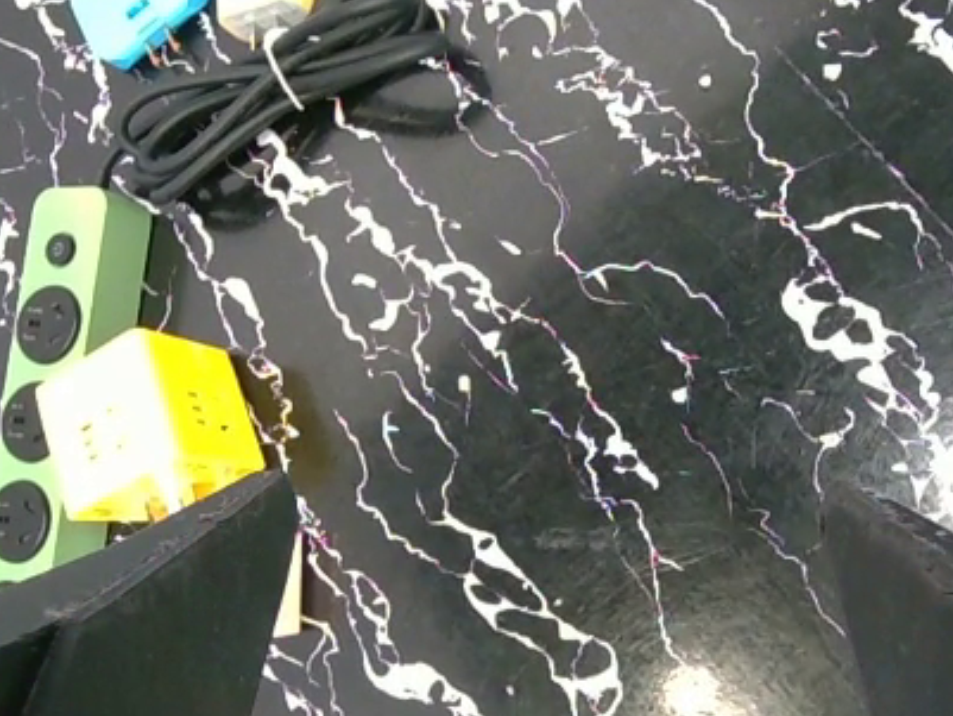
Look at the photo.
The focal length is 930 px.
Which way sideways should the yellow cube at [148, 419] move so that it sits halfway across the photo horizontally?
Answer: right
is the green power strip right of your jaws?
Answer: Nope.
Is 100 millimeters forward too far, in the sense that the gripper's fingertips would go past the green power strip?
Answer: Nope.
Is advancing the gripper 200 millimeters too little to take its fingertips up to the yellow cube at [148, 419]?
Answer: Nope.
